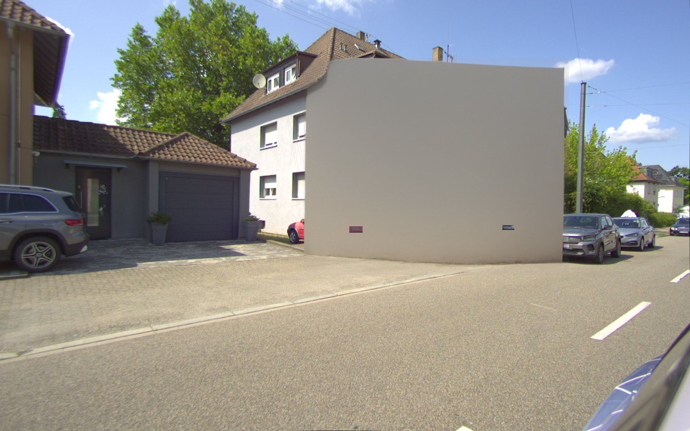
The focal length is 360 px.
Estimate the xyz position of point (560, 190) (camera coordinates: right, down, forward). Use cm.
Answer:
(1859, -169, 3017)

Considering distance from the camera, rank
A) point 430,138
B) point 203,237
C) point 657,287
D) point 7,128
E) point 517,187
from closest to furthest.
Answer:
point 657,287 → point 7,128 → point 203,237 → point 430,138 → point 517,187

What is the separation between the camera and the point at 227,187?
13932 mm

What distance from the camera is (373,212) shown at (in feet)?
57.4

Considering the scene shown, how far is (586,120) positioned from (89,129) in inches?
1186

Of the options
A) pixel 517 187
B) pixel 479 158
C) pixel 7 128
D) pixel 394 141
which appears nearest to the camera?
pixel 7 128

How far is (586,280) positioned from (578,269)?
1.85 meters

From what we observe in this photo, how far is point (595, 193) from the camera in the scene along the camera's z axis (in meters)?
28.3

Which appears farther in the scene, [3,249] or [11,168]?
[11,168]

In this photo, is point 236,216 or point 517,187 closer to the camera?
point 236,216

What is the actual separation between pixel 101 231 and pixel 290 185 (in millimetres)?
8403

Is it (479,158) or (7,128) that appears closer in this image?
(7,128)

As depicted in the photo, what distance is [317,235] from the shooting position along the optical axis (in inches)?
536

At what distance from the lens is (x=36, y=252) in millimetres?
7192

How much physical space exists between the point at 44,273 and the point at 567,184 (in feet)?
111

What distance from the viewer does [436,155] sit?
68.5 ft

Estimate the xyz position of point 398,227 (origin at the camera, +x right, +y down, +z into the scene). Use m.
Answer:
(2.60, 0.72, 16.08)

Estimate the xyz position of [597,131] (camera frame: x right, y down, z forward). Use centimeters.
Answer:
(2108, -626, 2926)

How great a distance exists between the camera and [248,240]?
13.8 meters

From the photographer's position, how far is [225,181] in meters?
13.9

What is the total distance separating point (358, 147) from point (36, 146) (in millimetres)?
11726

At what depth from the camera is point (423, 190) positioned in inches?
793

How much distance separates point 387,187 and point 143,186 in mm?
10981
